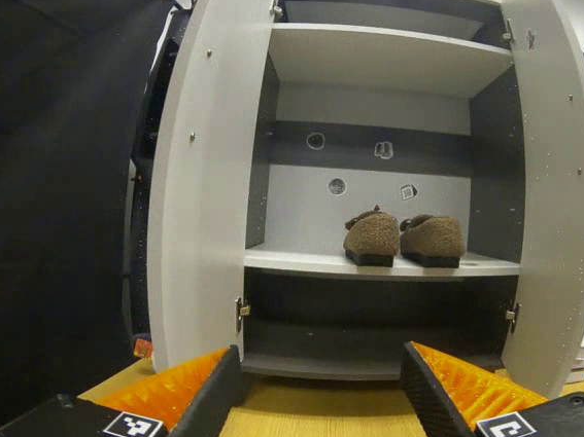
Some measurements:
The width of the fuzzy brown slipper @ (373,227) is 75mm.
